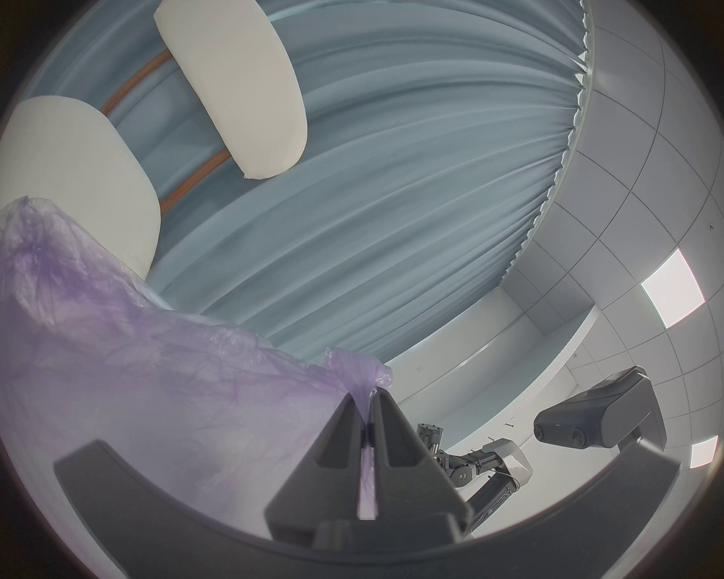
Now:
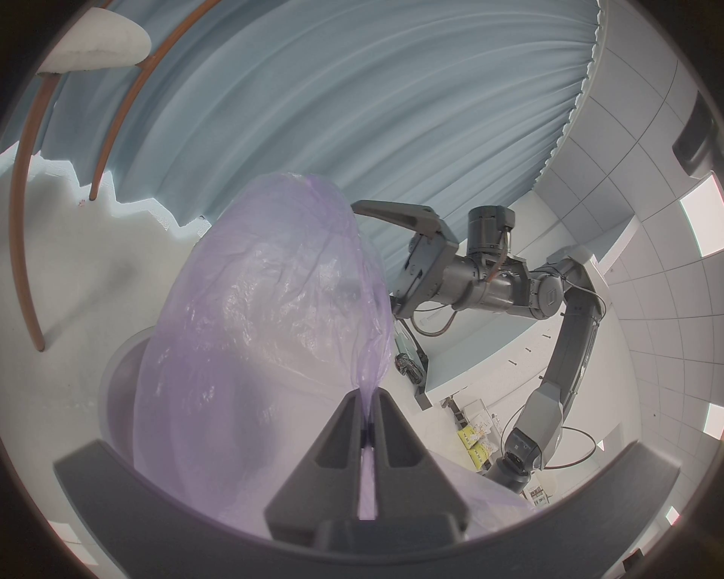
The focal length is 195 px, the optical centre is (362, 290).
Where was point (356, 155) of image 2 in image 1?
[327, 289]
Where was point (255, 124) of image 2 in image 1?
[245, 272]
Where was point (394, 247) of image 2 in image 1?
[362, 346]
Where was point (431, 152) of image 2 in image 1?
[394, 281]
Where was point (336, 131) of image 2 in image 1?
[310, 278]
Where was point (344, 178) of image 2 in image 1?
[316, 306]
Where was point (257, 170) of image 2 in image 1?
[244, 296]
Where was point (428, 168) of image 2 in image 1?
[391, 292]
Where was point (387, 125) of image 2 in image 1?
[355, 266]
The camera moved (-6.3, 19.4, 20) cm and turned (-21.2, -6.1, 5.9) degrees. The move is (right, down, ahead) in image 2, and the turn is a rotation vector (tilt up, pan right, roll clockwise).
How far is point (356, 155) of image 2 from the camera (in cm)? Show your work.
Same point in image 1: (327, 289)
Lens distortion: too large to triangulate
Depth by eye ~ 66.2 cm
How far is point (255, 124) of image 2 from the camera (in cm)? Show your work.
Same point in image 1: (245, 272)
Lens distortion: too large to triangulate
Depth by eye ~ 37.1 cm
